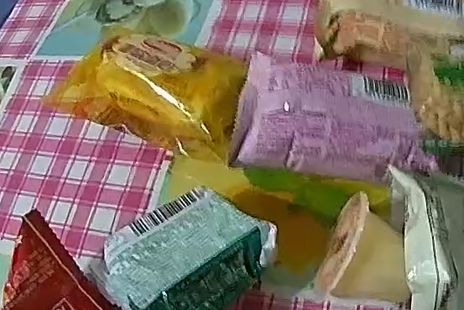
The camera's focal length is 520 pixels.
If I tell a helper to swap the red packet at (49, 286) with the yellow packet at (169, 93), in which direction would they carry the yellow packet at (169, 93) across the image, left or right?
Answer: Left
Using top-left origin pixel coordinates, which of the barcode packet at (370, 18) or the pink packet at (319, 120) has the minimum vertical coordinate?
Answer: The barcode packet
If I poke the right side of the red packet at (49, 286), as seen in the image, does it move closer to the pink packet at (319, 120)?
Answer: No
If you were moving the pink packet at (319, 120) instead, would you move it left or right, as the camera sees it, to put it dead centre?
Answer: Left
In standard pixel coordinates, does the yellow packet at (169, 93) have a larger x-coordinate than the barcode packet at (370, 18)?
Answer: No
